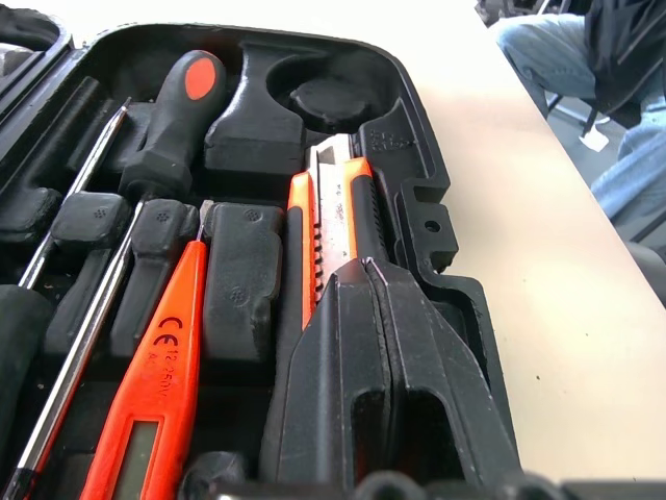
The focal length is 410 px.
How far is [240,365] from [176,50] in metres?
0.163

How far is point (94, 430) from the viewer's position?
0.092 meters

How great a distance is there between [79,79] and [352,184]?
0.117 metres

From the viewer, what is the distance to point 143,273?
0.368 feet

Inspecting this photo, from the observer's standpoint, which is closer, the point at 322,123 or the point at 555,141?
the point at 322,123

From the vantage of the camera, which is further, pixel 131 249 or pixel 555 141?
pixel 555 141

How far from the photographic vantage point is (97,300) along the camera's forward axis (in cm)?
10.5

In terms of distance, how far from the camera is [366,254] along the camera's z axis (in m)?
0.119

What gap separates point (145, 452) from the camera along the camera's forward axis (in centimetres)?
8.4

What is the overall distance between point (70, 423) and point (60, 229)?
0.053 m

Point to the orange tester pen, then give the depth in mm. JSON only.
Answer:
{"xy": [156, 384], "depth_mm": 91}

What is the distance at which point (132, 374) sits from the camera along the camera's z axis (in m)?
0.093

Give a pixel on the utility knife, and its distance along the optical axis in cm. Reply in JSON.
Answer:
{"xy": [334, 209], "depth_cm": 13.6}

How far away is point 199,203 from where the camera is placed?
0.487 feet

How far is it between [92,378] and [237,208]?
5.9 centimetres

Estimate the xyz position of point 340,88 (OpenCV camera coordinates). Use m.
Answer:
(0.004, -0.077, 0.193)

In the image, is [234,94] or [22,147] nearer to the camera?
[22,147]

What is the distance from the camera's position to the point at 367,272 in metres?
0.092

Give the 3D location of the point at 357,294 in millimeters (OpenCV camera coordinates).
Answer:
(4, 8, 73)
